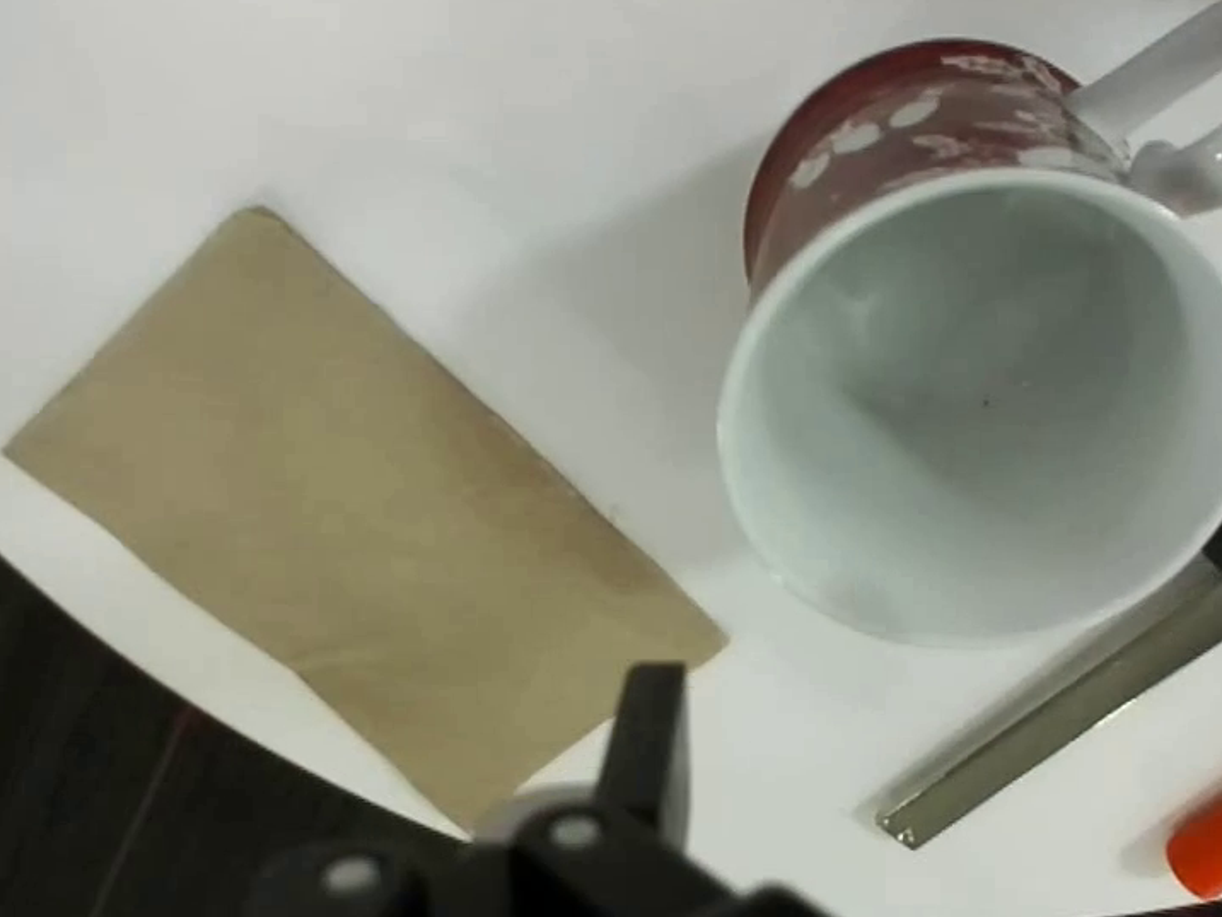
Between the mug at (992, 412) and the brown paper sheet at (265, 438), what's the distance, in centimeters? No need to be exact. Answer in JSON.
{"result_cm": 18}

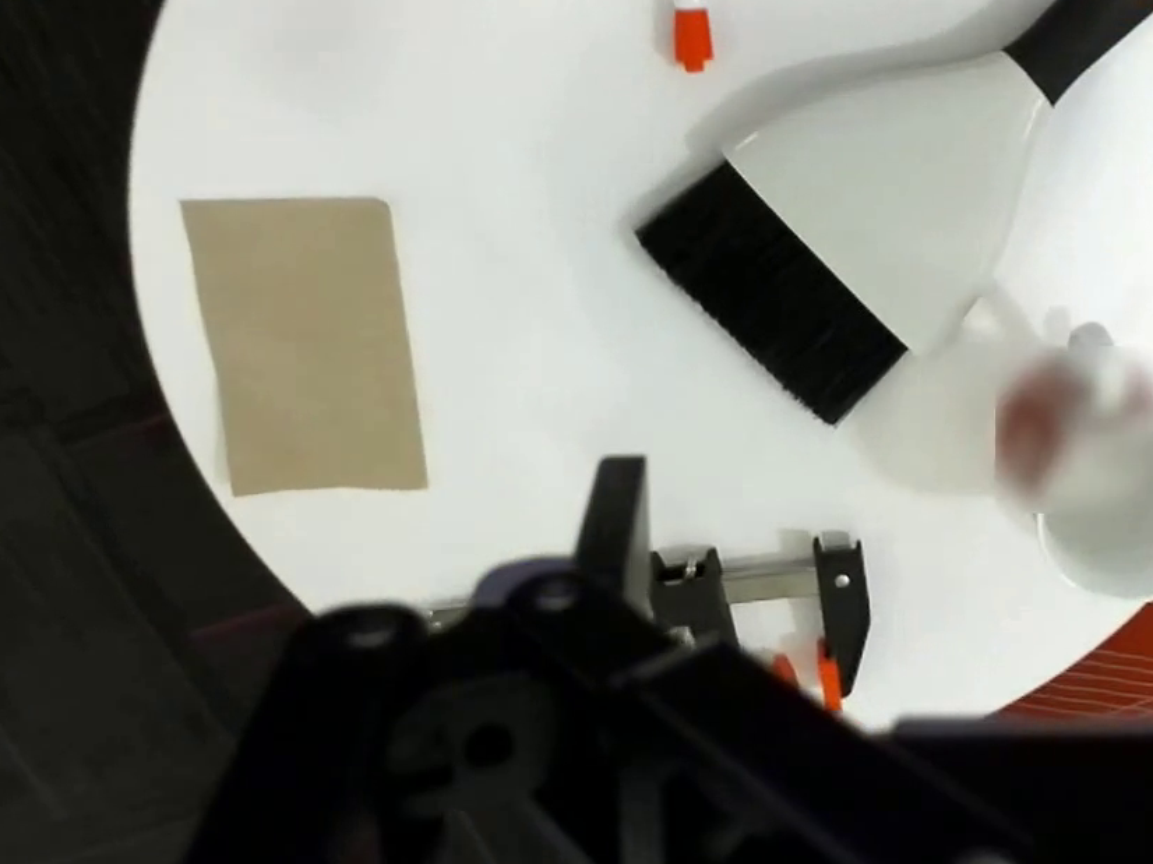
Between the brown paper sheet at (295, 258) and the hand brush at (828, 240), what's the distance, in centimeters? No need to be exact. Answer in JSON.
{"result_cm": 27}

